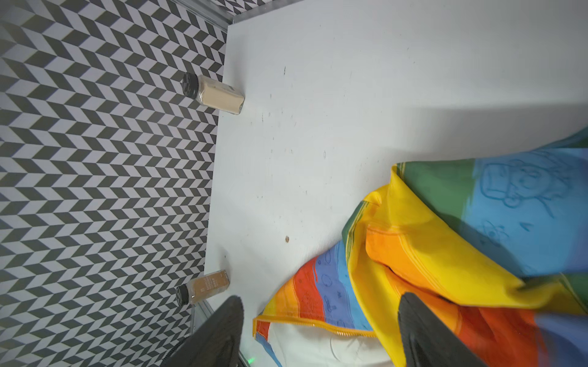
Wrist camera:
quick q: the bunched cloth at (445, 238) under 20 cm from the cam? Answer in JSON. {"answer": true}
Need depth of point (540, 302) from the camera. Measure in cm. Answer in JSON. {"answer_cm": 11.8}
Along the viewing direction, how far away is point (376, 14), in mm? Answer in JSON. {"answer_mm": 253}
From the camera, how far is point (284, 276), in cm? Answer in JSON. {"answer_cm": 36.8}
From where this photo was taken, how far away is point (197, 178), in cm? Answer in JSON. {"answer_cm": 62.3}
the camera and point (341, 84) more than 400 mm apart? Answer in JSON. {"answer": false}
